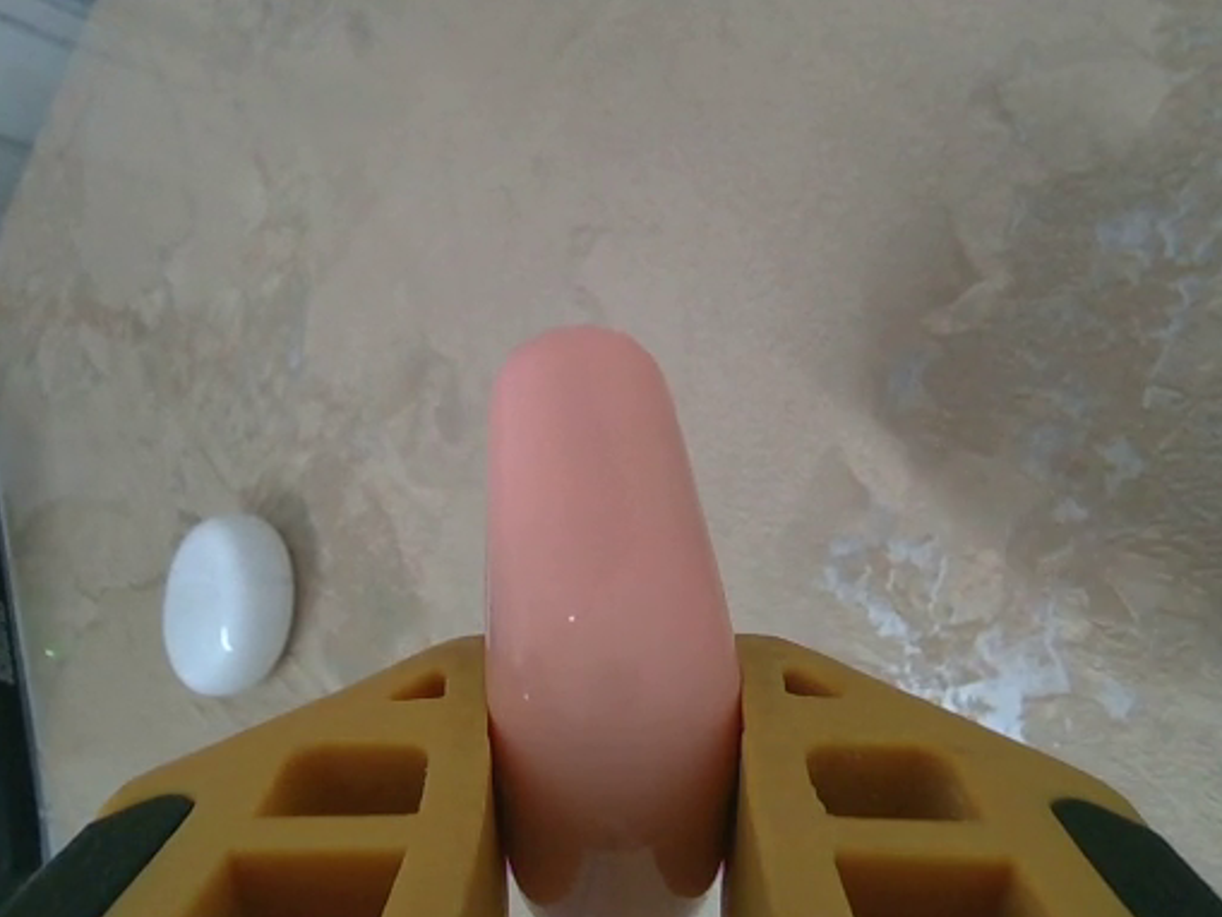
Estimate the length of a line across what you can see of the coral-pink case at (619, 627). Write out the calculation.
True size ≈ 2.1 cm
Endpoints: (486, 627), (731, 627)
Size in pixels = 731 − 486 = 245 px
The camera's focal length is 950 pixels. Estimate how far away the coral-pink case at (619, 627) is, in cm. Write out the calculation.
Distance from the camera = focal length × true size / size in pixels = 950 × 2.1 / 245 = 8.1 cm
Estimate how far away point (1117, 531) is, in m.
0.130
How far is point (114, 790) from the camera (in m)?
0.319
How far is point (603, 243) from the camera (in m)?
0.208
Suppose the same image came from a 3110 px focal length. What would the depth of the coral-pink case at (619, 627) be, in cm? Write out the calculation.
Distance from the camera = focal length × true size / size in pixels = 3110 × 2.1 / 245 = 26.7 cm
